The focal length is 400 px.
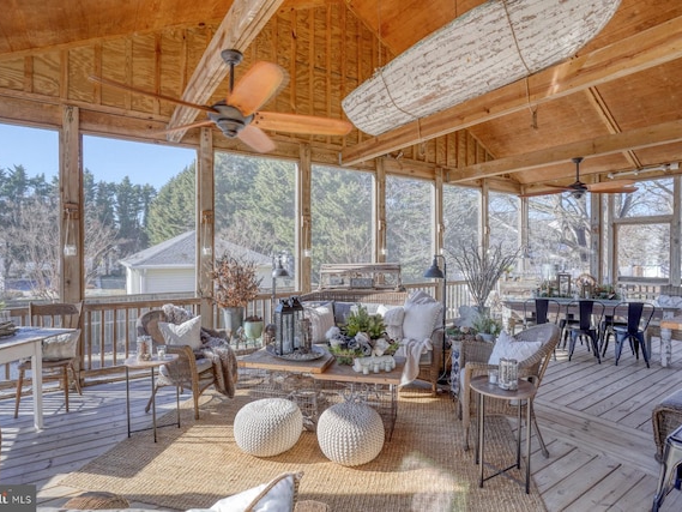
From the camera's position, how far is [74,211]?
4.74 m

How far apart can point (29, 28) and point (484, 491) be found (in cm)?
549

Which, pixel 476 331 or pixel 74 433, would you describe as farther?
pixel 476 331

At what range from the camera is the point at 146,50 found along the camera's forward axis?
5.10 meters

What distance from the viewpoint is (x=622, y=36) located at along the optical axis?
5658 mm

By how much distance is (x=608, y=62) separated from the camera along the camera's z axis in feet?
11.3

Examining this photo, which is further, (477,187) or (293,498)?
(477,187)

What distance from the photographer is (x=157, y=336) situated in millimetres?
3826

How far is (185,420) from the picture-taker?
370 centimetres

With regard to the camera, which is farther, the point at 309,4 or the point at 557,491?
the point at 309,4

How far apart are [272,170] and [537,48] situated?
4841mm

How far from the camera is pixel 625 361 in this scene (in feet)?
18.5

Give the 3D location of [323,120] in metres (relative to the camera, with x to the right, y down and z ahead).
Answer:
(-0.14, -1.04, 3.10)

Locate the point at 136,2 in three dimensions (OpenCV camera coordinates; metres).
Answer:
(-2.09, -2.58, 4.08)

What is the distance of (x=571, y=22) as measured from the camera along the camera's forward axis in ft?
6.67

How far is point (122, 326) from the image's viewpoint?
555 centimetres

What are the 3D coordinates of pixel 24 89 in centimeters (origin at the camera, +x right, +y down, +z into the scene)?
(-351, -185, 443)

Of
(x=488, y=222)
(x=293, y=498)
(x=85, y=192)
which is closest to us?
(x=293, y=498)

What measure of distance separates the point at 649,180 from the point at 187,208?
9.03 metres

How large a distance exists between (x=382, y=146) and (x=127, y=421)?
4.75 metres

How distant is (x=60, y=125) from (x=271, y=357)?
3846 millimetres

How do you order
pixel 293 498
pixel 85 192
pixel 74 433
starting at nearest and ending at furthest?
pixel 293 498
pixel 74 433
pixel 85 192

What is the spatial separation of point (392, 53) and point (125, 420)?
6.96 m
